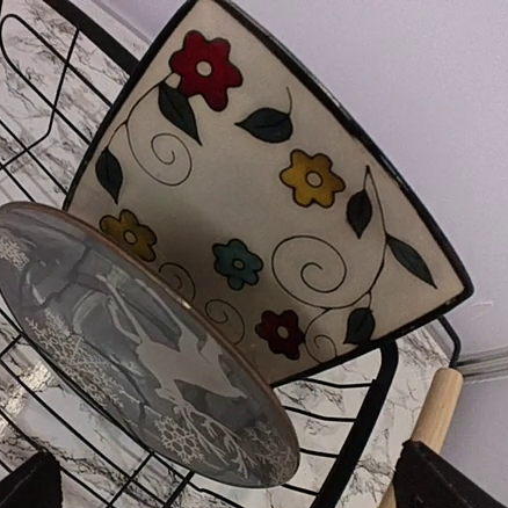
In the image, the sideways direction away from the light round wooden handle for the gripper is left.
The position of the round grey plate @ (128, 342), relative to the square cream floral plate @ (225, 171) in the camera's left/right, up/down and forward/back directions, is 5.4 cm left, 9.6 cm down and 0.8 cm back.
Sliding the square cream floral plate @ (225, 171) over to the light round wooden handle would move it in the image in this vertical direction: down.
